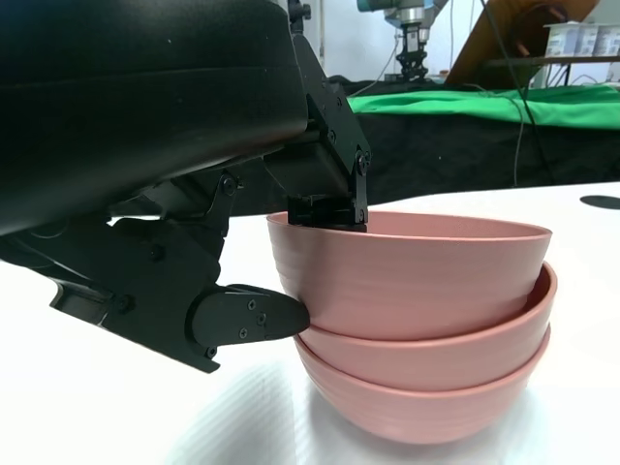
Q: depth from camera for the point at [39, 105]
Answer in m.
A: The point at [39, 105] sits about 0.052 meters away.
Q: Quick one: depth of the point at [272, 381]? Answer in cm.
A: About 21.6 centimeters from the camera.
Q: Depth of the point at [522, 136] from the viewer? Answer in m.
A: 0.785 meters from the camera.
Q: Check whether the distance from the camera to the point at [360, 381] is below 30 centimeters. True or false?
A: True.
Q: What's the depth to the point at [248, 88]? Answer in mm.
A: Maybe 77 millimeters.
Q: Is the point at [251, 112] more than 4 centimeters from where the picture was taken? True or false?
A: True.
